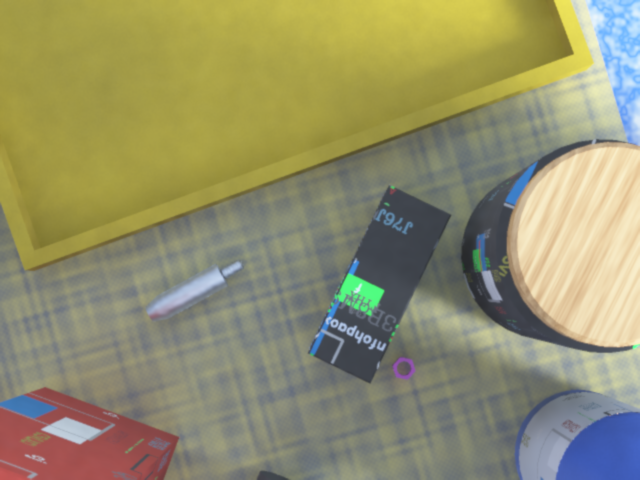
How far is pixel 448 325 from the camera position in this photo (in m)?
0.609

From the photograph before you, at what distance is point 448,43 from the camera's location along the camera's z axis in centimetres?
61.1

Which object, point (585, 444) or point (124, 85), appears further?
point (124, 85)

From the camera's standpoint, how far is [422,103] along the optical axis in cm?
61.0

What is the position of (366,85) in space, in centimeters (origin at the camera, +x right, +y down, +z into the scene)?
(2.2, -7.4, 61.1)

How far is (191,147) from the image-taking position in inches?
24.04

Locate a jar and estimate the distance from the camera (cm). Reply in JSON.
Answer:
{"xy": [562, 248], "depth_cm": 45.7}

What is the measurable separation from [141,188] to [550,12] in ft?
0.697

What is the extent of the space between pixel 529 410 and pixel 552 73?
0.522 ft

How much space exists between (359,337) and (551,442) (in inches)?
3.54

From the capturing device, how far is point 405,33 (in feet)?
2.007

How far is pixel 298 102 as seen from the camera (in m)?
0.611

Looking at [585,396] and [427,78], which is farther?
[427,78]

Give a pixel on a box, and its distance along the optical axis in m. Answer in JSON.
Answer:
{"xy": [379, 284], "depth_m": 0.534}

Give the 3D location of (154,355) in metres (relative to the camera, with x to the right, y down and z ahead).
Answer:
(-0.079, 0.055, 0.610)

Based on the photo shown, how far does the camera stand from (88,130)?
0.611 metres

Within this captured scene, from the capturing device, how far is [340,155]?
1.948 feet

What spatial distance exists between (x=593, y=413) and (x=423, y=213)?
10.7 cm
